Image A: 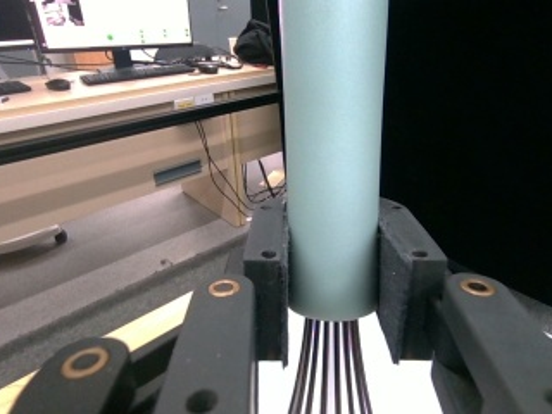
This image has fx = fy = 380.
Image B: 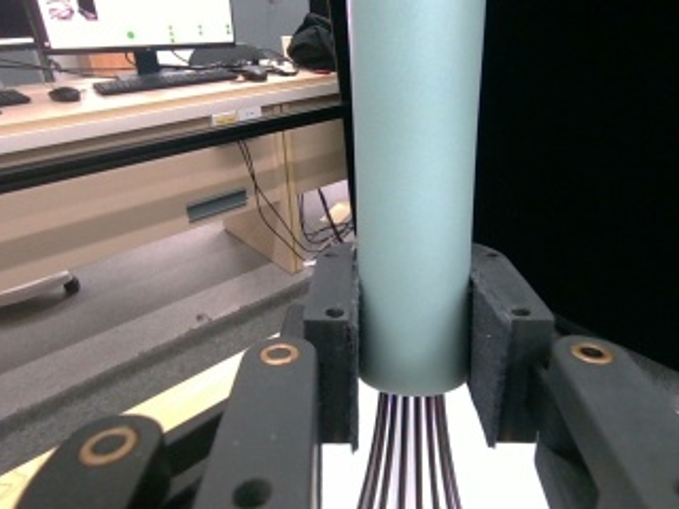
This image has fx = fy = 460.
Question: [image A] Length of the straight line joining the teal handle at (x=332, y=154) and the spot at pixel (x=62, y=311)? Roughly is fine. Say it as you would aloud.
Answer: one hundred sixty-six centimetres

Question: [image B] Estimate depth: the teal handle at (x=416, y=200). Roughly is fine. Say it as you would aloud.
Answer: eight centimetres

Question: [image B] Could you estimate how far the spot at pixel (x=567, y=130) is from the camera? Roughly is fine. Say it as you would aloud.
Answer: seventy-six centimetres

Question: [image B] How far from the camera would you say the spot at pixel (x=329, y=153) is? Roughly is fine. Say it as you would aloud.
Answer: one hundred seventy-eight centimetres

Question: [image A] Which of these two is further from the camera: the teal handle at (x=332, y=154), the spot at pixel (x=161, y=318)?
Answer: the spot at pixel (x=161, y=318)

